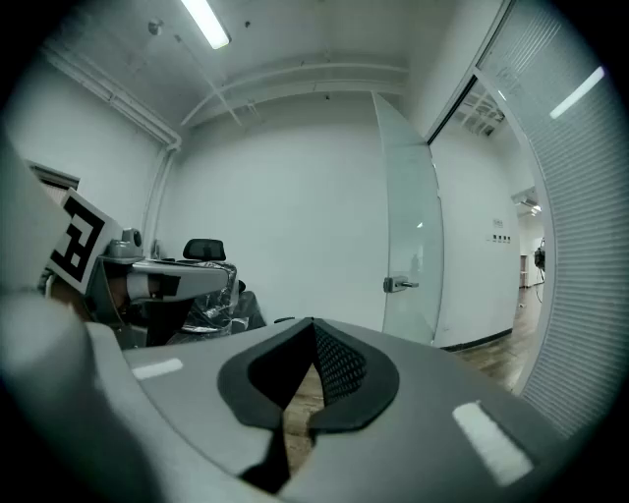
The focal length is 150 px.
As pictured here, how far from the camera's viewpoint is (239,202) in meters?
1.52

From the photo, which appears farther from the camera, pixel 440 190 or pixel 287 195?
pixel 287 195

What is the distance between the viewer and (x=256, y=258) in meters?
1.46

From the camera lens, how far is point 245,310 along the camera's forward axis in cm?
118.5

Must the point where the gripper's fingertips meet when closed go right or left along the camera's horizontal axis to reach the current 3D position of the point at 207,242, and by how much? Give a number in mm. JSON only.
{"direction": "left", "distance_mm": 802}

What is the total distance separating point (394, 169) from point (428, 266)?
2.301ft

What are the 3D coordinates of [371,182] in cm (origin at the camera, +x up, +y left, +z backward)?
(66.2, -56.2, -134.6)

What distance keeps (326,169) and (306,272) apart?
1062mm

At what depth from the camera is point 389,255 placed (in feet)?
2.00

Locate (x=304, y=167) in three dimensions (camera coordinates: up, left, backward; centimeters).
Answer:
(85.9, 11.8, -144.4)

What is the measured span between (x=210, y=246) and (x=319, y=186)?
1115 millimetres

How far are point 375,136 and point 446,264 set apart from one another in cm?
150.5

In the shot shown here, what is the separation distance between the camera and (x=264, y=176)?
4.912 ft

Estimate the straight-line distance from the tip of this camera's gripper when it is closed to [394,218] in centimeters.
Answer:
68.1

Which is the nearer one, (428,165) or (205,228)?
(428,165)

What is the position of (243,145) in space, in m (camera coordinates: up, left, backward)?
(1.324, 0.926, -1.566)

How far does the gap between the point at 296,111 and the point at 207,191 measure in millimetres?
1545

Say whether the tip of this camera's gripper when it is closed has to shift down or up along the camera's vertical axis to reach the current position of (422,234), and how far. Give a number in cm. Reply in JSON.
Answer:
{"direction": "up", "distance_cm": 14.6}

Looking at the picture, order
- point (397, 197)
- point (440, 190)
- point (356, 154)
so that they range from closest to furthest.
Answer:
1. point (397, 197)
2. point (440, 190)
3. point (356, 154)

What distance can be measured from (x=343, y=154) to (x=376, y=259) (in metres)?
1.14

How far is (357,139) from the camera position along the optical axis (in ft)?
4.55

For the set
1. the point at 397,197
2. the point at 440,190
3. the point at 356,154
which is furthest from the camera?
the point at 356,154

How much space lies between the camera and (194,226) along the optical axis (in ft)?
5.21

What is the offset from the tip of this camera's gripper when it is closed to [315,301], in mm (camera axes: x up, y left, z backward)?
(-444, -12, -1251)

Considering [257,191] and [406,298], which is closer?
[406,298]

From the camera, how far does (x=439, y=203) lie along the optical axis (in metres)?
1.02

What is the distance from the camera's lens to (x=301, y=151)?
4.789ft
